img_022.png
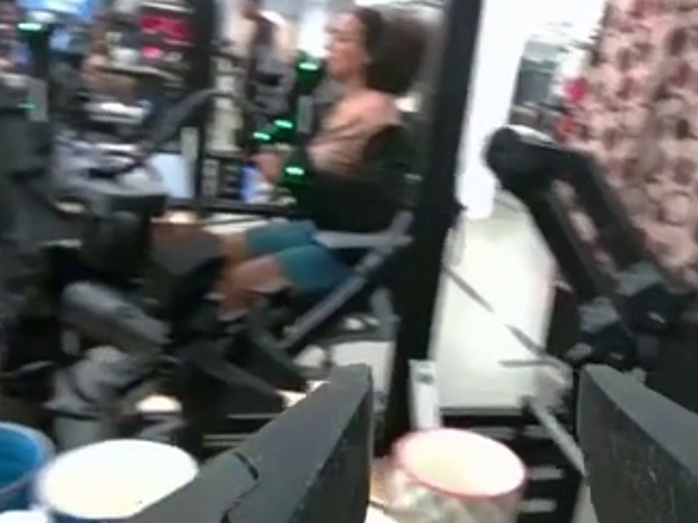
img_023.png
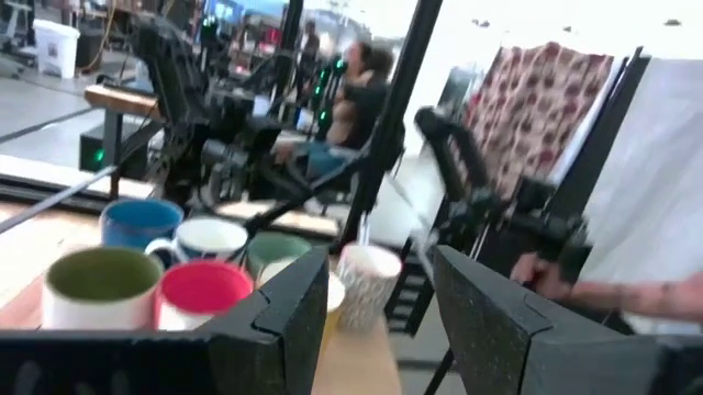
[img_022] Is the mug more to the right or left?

Left

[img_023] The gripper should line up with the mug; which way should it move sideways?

Left

